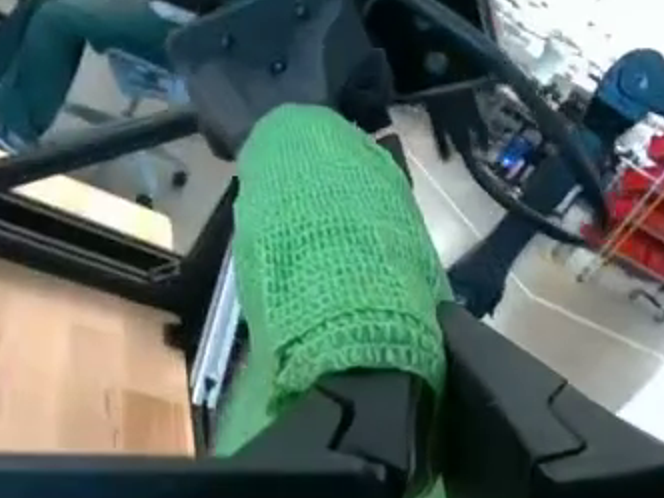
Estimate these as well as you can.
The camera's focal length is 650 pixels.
Work out how far the spot at [31, 45] is from the camera's viewpoint. Report lengths in mm. Roughly is fine. Number only. Answer: 2210
Measure the spot at [289, 393] to the spot at [289, 429], straight line. Report lengths in mm. Roughly is fine. Number only. Answer: 16
Next, the distance between the spot at [17, 325] and the spot at [473, 67]. Report lengths in mm. Roughly is fine. Number only. Answer: 376
Who's closer to the camera, the spot at [73, 399] or the spot at [289, 429]? Answer: spot at [289, 429]
What distance is there between the spot at [73, 399] and the spot at [31, 45]? Report lengths in mm. Roughly is fine. Number only. Answer: 2125
What's the range from the camera to the spot at [473, 67]? Report lengths in mm. Roughly is fine. Number only. Answer: 243
Which is nearer to the camera, would you say: the spot at [289, 393] or the spot at [17, 325]? Answer: spot at [289, 393]
Estimate the camera's range to the spot at [271, 257]. Report lengths in mm. Roughly is fine. Number only. Answer: 99
